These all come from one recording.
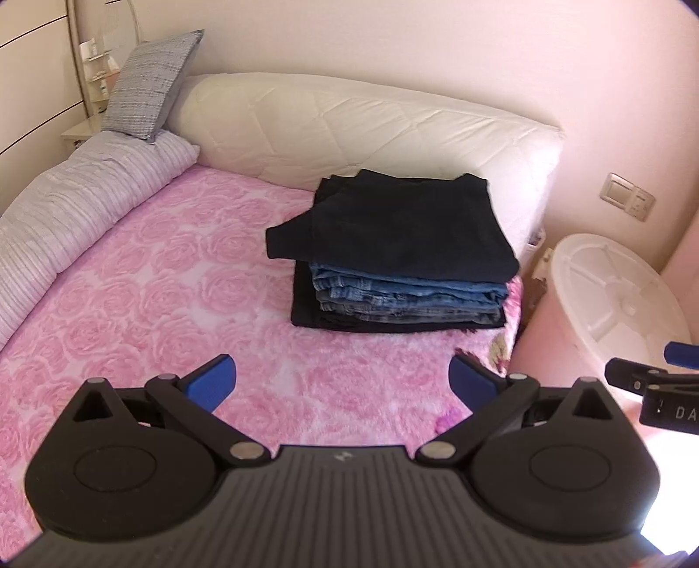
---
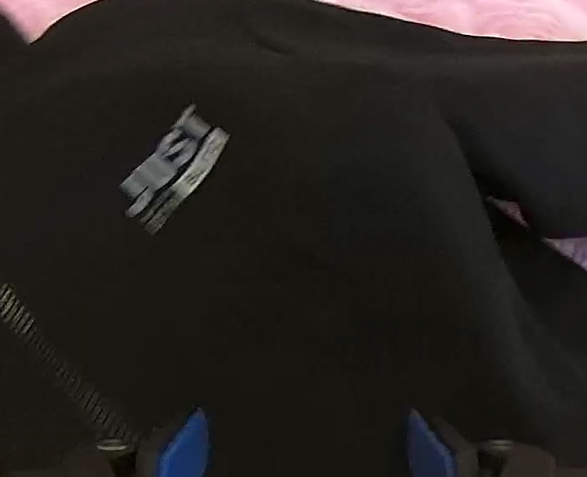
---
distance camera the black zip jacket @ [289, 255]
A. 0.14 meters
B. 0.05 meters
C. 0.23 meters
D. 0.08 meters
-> C. 0.23 meters
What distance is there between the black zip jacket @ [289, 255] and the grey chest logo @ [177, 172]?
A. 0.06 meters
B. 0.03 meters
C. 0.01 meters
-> A. 0.06 meters
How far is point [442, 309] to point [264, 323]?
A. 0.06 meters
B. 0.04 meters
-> A. 0.06 meters
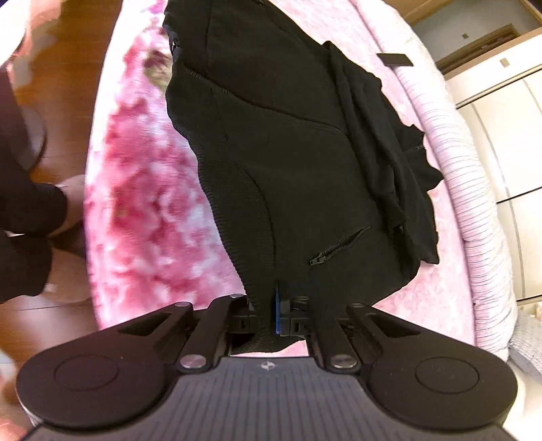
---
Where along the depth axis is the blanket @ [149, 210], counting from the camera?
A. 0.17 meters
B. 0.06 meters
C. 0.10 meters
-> A. 0.17 meters
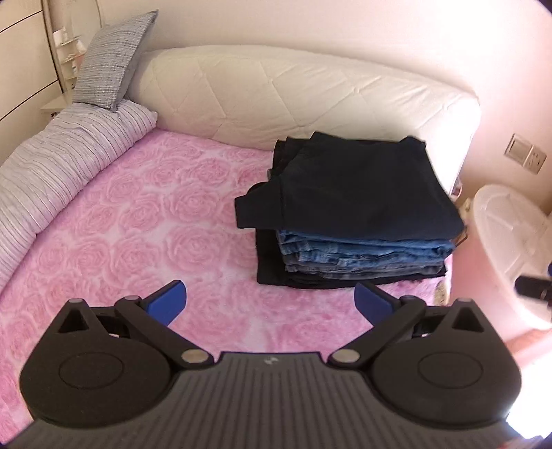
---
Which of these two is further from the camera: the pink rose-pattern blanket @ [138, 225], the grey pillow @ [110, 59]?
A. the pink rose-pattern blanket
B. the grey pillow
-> B. the grey pillow
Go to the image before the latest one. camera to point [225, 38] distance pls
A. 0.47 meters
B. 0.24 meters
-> B. 0.24 meters
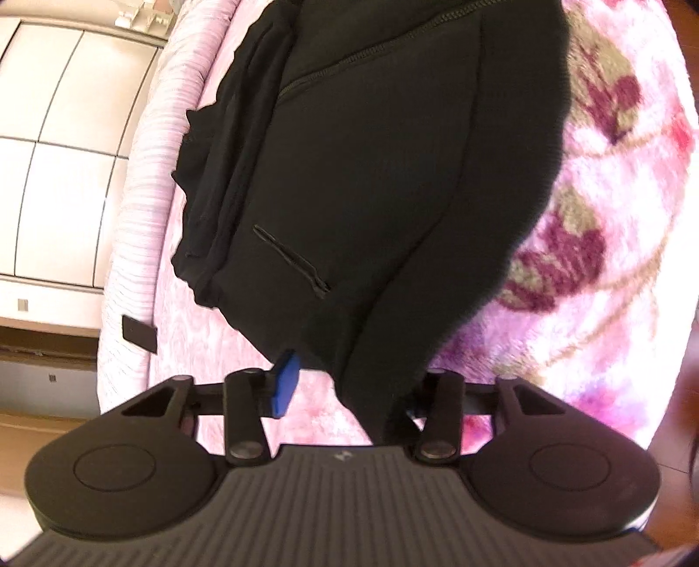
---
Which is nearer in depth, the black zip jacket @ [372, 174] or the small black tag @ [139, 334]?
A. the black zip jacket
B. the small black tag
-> A. the black zip jacket
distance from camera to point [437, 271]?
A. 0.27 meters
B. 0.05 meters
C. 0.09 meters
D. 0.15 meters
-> D. 0.15 meters
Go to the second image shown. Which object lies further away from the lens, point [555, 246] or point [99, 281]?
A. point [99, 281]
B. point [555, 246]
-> B. point [555, 246]
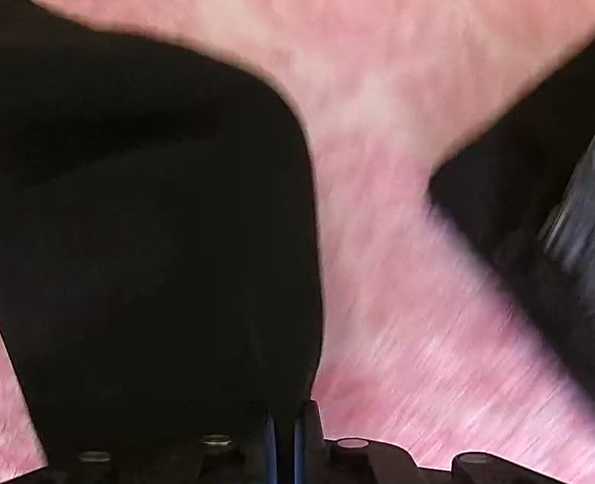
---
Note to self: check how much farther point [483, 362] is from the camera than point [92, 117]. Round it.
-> 0.04 meters
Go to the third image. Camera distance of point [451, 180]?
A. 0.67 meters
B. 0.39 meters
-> A. 0.67 meters
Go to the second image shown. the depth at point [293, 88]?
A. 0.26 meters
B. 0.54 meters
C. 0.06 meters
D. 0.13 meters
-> A. 0.26 meters
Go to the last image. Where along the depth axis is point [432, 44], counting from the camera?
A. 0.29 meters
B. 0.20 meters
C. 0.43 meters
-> A. 0.29 meters
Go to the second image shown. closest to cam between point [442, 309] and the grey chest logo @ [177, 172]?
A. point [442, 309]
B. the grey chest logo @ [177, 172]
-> A. point [442, 309]
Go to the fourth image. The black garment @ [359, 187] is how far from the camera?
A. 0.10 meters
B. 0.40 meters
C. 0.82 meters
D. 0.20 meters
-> B. 0.40 meters
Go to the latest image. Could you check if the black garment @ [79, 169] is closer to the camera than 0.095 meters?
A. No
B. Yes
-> A. No
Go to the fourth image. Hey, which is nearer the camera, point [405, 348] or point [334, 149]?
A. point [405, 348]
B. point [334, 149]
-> A. point [405, 348]
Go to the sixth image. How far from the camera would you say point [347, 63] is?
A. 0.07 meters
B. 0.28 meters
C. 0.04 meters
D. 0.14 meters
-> B. 0.28 meters
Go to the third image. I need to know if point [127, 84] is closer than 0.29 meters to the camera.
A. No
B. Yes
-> B. Yes
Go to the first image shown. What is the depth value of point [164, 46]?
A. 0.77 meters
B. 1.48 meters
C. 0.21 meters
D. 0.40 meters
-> A. 0.77 meters
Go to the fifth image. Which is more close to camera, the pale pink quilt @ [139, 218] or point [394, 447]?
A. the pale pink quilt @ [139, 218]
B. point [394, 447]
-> B. point [394, 447]
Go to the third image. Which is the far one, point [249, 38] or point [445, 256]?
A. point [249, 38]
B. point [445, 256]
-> B. point [445, 256]
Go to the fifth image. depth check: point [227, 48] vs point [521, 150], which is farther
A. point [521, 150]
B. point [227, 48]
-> B. point [227, 48]
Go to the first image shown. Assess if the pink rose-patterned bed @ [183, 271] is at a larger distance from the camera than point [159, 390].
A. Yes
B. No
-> A. Yes
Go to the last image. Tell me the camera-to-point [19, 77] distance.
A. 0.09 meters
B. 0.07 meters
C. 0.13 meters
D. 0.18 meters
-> D. 0.18 meters
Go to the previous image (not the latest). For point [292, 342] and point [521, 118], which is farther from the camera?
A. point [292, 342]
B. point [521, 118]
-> A. point [292, 342]
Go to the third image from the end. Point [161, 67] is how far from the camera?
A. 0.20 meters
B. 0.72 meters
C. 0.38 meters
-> B. 0.72 meters
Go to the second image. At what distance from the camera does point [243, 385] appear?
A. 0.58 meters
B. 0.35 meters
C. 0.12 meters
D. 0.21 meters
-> D. 0.21 meters
